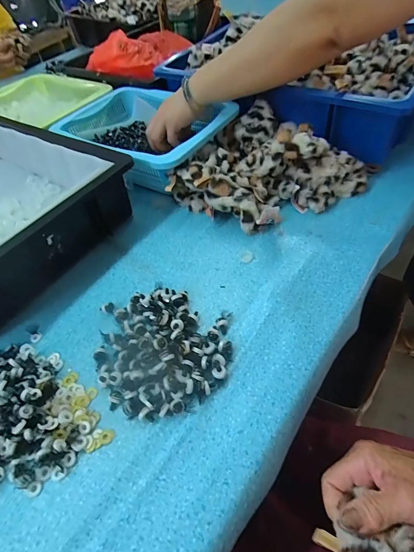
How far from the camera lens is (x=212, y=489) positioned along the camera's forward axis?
9.75 inches

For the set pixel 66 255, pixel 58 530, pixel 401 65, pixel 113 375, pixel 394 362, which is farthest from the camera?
pixel 394 362

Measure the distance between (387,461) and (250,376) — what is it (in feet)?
0.421

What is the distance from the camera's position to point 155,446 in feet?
0.897

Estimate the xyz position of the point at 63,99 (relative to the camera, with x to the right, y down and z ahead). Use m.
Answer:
(-0.317, -0.391, 0.691)

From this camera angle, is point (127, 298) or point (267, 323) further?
point (127, 298)

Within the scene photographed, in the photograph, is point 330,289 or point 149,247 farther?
point 149,247

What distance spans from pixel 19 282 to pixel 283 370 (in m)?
0.316

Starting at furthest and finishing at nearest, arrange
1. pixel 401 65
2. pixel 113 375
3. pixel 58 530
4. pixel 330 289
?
pixel 401 65, pixel 330 289, pixel 113 375, pixel 58 530

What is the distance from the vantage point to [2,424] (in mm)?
285

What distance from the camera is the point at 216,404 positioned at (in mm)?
290

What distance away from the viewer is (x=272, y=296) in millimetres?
350

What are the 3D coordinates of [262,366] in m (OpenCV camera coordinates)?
(0.054, 0.089, 0.306)

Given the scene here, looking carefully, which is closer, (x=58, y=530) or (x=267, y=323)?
(x=58, y=530)

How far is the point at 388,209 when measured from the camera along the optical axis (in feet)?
1.409

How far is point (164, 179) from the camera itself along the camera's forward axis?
46.6cm

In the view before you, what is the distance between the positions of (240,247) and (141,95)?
1.306 feet

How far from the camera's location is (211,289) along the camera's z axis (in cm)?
37.7

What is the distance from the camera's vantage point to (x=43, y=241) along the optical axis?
371 millimetres

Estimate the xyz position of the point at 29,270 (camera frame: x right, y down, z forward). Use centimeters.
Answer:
(-21.3, -0.7, 37.5)

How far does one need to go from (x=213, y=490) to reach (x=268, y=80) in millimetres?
492

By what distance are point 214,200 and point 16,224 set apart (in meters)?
0.308

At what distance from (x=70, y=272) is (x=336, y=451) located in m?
0.407
